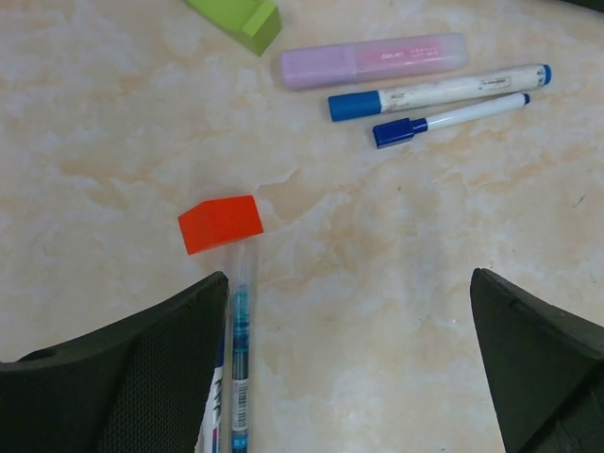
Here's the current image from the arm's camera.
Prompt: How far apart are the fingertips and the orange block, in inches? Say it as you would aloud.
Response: Five inches

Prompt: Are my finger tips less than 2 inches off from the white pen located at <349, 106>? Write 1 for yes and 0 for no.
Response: 0

